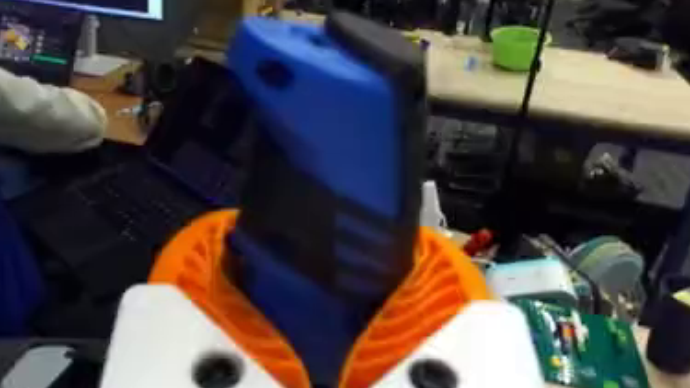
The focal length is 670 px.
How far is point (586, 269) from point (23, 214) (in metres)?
0.917

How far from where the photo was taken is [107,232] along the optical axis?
3.285 ft

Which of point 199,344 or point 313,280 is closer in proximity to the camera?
point 199,344

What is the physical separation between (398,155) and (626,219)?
98.75 inches

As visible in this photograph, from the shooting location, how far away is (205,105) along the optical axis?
115.0cm

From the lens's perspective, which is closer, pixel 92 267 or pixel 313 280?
pixel 313 280

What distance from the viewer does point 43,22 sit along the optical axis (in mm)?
1892

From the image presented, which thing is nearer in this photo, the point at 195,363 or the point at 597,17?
the point at 195,363

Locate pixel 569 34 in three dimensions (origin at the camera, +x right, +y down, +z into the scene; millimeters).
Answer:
(2055, -1477, 6344)

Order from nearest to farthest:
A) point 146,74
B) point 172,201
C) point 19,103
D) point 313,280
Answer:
point 313,280
point 172,201
point 19,103
point 146,74

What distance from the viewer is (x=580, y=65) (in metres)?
2.898

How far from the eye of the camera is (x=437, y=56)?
2.729m

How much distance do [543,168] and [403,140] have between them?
9.346 feet

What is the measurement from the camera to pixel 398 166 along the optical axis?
0.154 meters

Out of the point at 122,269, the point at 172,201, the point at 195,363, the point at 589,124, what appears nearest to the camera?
the point at 195,363

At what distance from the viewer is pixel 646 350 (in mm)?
870

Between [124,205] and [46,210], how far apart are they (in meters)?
0.119

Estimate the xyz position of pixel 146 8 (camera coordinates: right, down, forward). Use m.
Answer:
(-0.564, -0.528, 1.878)

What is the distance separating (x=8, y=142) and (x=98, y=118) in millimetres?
201

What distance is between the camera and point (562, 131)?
7.538ft

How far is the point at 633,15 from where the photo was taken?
6.632 metres

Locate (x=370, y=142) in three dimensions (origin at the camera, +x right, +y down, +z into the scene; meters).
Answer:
(0.006, -0.011, 0.150)

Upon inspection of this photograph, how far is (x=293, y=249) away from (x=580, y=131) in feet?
7.471
